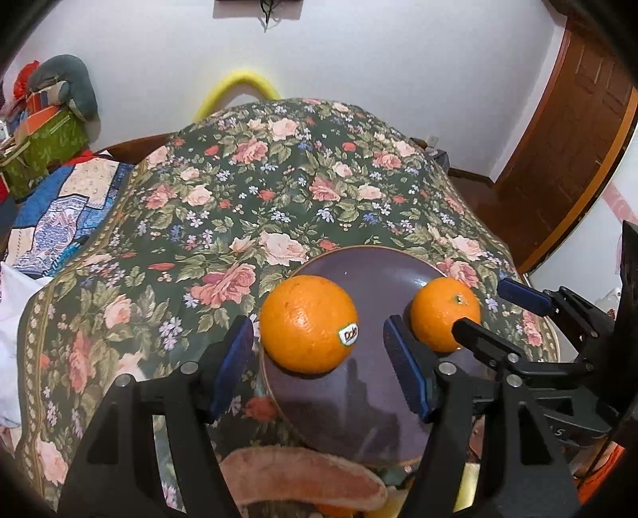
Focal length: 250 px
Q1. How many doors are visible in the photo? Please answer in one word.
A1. One.

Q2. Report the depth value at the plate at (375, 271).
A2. 22.9 centimetres

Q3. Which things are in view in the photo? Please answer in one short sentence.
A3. The view includes oranges, a round plate, a floral cloth, robotic grippers, a wooden door and a yellow curved object.

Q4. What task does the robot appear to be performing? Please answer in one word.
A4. Sorting.

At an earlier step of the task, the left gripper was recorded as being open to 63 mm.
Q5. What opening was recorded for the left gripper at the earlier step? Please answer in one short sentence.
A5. The left gripper was recorded as being open to 63 mm.

